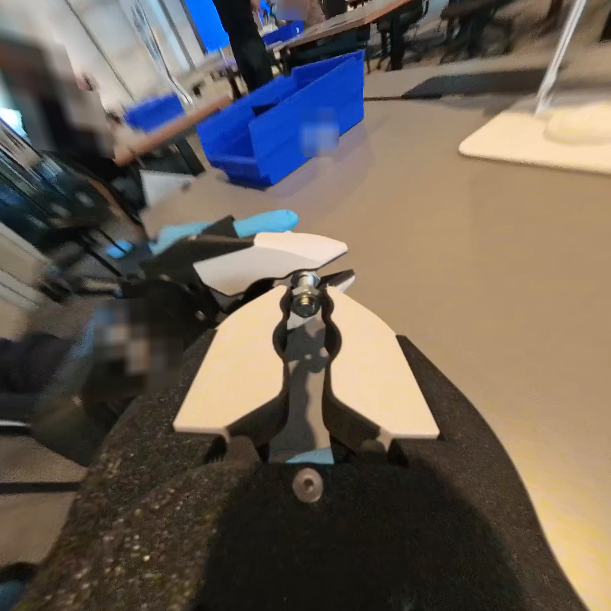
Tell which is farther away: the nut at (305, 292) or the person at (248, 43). the person
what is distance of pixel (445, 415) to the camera 2.7 inches
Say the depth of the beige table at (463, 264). 9.0 inches
